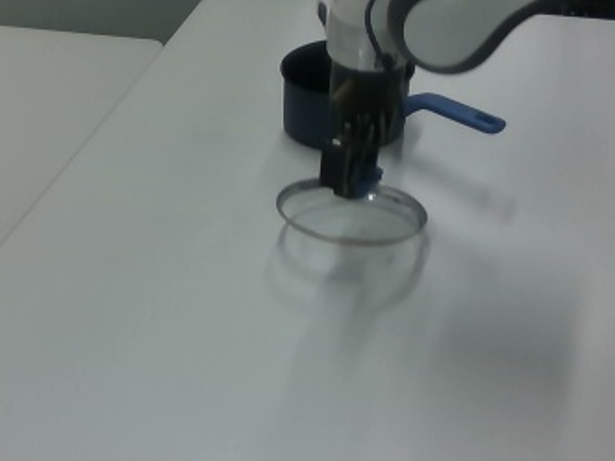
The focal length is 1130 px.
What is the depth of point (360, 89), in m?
1.146
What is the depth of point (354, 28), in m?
1.097
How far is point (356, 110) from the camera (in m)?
1.163
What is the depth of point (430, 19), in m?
0.965
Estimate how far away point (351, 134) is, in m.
1.179
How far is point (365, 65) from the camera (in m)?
1.119
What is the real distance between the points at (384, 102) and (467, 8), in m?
0.212
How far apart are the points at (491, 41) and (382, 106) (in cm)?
19.9
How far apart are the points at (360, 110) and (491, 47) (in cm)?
20.2
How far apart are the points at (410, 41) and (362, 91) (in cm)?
15.9
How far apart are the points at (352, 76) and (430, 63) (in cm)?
16.1
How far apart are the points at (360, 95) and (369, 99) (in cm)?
1.0
